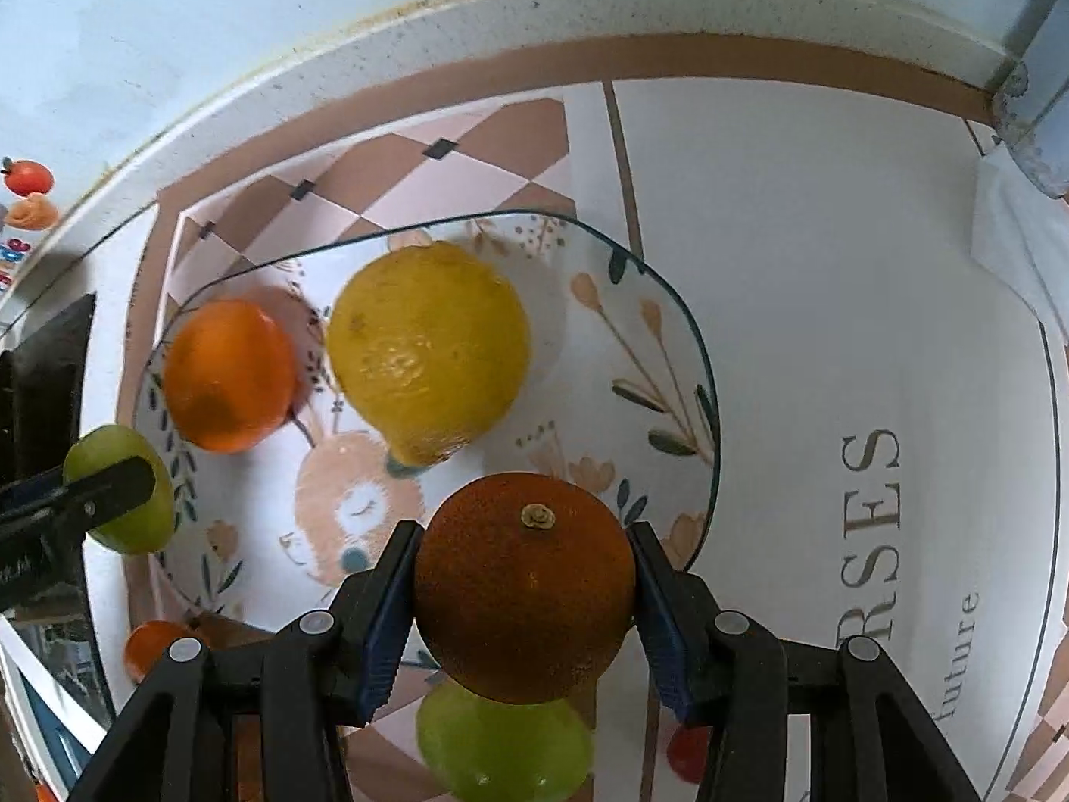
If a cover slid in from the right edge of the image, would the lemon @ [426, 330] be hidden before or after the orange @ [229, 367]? Before
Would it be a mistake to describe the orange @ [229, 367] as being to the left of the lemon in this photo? No
